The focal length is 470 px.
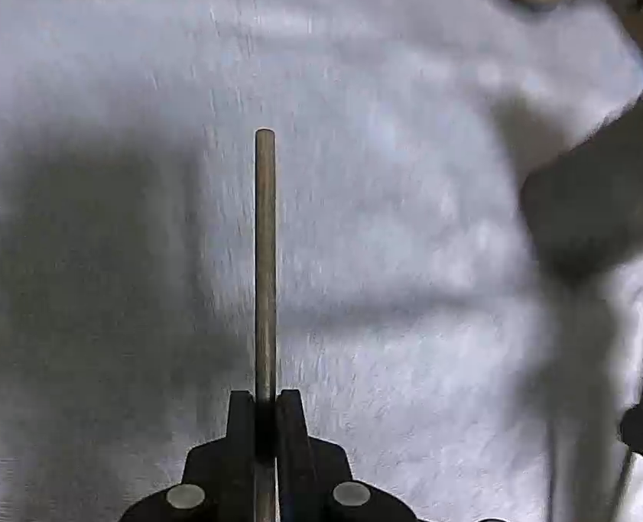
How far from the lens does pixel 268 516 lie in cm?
11.7

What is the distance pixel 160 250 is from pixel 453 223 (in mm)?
139

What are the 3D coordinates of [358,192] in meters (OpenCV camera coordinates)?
(0.017, -0.030, 0.209)

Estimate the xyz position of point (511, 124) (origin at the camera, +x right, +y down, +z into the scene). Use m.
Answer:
(0.122, -0.086, 0.272)

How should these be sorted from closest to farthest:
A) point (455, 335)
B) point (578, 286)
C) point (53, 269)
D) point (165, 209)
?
point (53, 269) < point (165, 209) < point (455, 335) < point (578, 286)

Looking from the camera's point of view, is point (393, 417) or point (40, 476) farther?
point (393, 417)

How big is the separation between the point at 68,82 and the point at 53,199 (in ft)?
0.19

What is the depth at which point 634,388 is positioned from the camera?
25.4 cm

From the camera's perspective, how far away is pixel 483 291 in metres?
0.22

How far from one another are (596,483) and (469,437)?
115mm

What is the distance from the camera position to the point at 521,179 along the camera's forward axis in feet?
0.85

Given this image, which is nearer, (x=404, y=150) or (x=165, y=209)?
(x=165, y=209)

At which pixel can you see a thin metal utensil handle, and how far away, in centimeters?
(266, 249), 12.9 centimeters

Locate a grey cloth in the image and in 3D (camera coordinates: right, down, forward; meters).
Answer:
(29, 66), at (-0.127, -0.090, 0.167)

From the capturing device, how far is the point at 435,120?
24.4cm

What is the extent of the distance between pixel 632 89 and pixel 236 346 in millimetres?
488

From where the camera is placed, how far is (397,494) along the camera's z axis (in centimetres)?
17.4

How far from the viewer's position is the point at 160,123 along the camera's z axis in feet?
0.60

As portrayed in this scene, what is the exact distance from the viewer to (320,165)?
205 mm
